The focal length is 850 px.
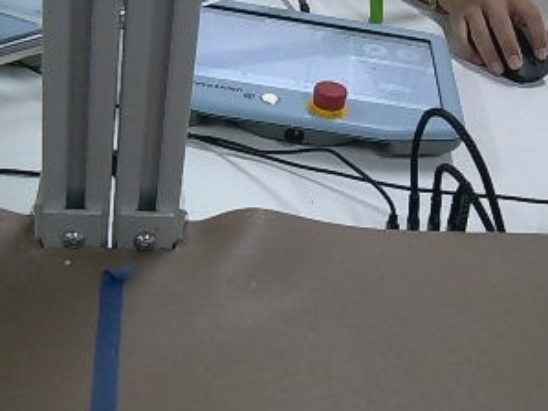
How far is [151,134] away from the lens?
0.390 m

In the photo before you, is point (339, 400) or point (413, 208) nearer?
point (339, 400)

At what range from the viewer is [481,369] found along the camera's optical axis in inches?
15.50

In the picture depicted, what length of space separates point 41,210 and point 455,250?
219 mm

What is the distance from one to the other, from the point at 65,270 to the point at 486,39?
0.632 m

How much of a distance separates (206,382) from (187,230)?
9.9 centimetres

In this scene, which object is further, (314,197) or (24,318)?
(314,197)

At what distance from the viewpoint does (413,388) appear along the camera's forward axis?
379mm

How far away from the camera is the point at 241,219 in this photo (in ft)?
1.481

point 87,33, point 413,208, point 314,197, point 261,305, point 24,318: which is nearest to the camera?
point 87,33

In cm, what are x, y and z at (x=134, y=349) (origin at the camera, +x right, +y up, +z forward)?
(-6.0, -6.2, 37.6)

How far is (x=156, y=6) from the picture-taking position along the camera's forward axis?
0.353 meters

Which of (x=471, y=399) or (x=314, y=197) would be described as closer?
(x=471, y=399)

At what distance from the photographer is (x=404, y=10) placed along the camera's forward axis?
1.026 metres

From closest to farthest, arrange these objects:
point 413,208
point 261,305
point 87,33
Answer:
point 87,33 → point 261,305 → point 413,208

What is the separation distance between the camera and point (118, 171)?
396mm

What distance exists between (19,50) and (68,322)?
38.2 cm

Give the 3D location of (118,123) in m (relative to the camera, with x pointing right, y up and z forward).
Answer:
(-0.069, 0.036, 0.385)

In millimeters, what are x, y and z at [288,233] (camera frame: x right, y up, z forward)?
(8, -15, 451)

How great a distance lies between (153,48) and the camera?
1.194 ft

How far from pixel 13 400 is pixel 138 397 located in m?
0.048

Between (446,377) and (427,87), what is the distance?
459mm

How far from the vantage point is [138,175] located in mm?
399
